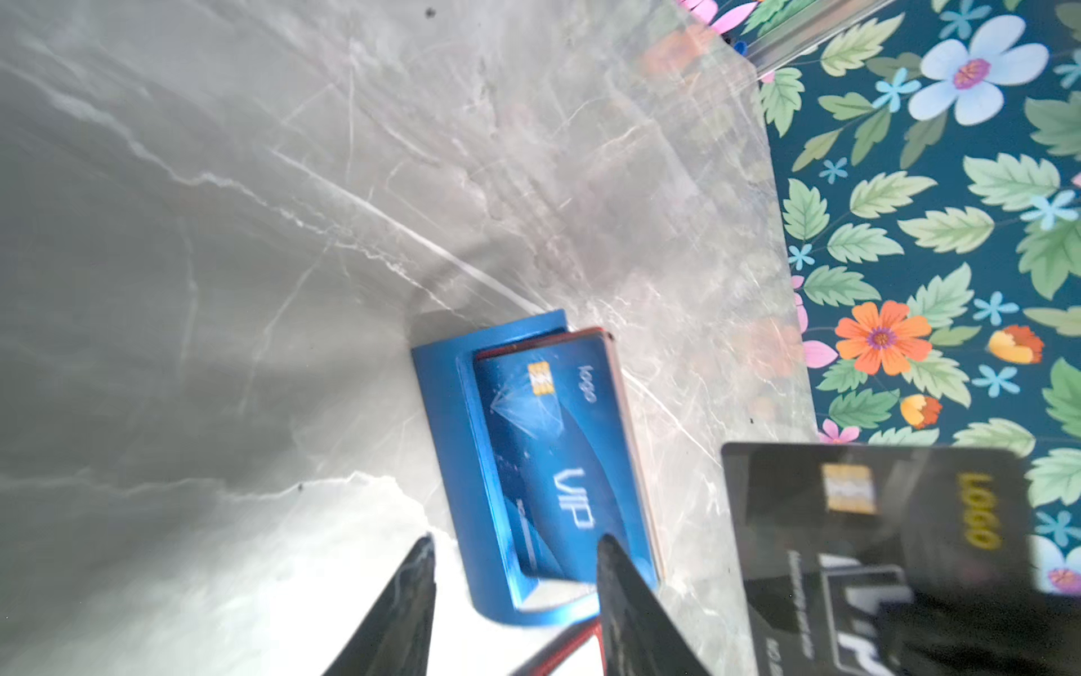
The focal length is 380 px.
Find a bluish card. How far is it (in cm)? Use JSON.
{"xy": [549, 386], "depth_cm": 12.9}
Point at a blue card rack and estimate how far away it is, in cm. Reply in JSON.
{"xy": [501, 587], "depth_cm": 14.0}
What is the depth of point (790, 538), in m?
0.10
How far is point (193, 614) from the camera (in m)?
0.10
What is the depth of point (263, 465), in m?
0.11
